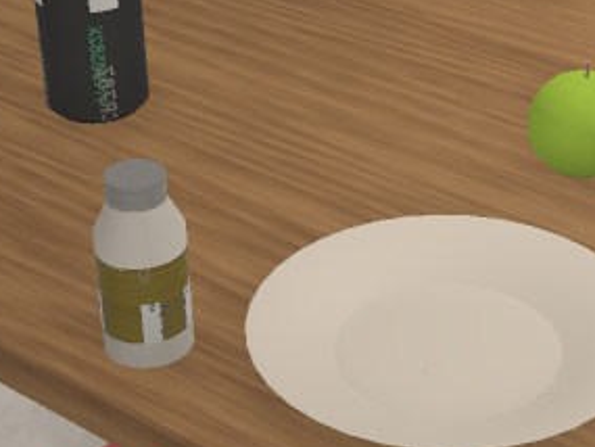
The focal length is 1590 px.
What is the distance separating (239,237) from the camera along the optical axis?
3.026 feet

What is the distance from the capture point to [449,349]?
2.673 feet

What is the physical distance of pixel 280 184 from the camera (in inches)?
38.27

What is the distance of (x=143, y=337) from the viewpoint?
0.81m

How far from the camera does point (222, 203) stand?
37.60 inches

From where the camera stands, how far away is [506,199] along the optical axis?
3.113ft

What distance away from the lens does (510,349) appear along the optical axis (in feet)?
2.67

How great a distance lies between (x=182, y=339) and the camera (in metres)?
0.82

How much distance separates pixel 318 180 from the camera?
975mm
